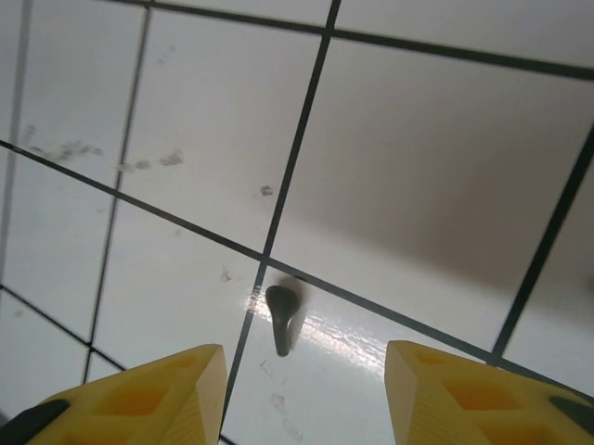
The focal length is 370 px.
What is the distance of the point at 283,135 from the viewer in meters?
0.159

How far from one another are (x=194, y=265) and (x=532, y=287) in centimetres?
14.6

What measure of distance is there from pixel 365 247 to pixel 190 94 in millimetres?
111

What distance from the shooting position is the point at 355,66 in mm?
143

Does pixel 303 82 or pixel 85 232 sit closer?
pixel 303 82

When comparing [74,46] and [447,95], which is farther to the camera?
[74,46]

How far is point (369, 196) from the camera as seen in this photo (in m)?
0.146

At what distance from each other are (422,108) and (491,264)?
0.204 feet

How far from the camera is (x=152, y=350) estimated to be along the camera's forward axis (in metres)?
0.204

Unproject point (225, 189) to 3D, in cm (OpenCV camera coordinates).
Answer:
(-3.3, -1.7, 17.4)

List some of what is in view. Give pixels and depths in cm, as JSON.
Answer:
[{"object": "earbud", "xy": [281, 318], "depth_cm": 16.1}]

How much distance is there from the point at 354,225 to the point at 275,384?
3.36 inches

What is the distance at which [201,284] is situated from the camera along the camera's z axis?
0.185 metres

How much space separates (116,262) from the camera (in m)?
0.210

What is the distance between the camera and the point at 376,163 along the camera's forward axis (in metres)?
0.144

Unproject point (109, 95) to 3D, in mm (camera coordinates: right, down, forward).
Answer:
(-103, -72, 200)

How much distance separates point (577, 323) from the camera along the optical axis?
12.1 cm

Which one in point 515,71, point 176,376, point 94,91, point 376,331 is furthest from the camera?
point 94,91
